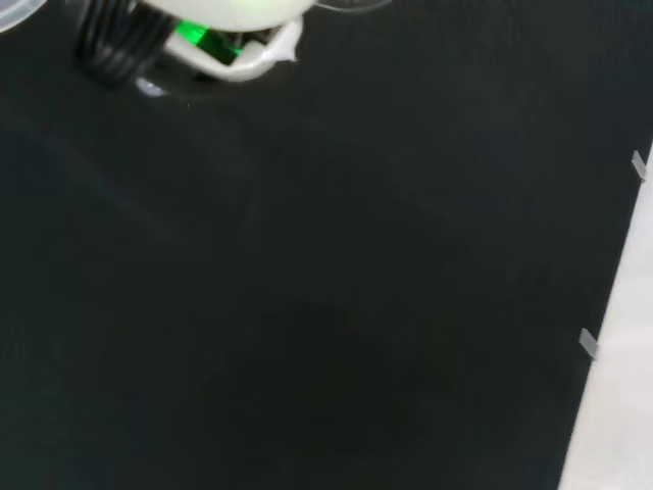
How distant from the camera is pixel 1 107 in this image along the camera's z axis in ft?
1.028

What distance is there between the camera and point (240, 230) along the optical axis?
1.344 ft

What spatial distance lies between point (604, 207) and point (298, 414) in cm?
51.7

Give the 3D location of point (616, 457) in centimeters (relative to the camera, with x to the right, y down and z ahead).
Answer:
(29.7, 22.0, 65.2)

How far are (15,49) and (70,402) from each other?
185 mm

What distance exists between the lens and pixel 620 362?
0.711 metres

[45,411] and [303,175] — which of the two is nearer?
[45,411]

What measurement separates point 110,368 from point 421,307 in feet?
0.898

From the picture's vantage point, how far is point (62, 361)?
1.093 feet

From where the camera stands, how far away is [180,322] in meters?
0.379

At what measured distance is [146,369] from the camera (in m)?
0.365

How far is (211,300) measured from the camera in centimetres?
39.4

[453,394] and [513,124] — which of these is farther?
[513,124]

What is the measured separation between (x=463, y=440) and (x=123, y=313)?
35.0cm

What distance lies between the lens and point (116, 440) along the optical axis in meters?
0.352

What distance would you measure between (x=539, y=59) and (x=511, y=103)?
0.250 ft

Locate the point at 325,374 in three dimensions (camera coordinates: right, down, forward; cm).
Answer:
(-0.3, 9.5, 46.0)

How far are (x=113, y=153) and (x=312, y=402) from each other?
0.725 feet

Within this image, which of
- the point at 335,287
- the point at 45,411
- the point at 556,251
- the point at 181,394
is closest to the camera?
the point at 45,411

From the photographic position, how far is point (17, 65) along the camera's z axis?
0.318 metres

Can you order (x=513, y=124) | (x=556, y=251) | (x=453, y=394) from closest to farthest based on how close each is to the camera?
1. (x=453, y=394)
2. (x=513, y=124)
3. (x=556, y=251)

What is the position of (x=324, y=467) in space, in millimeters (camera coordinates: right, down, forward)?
(-3, 162, 458)

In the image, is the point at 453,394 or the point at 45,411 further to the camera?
the point at 453,394
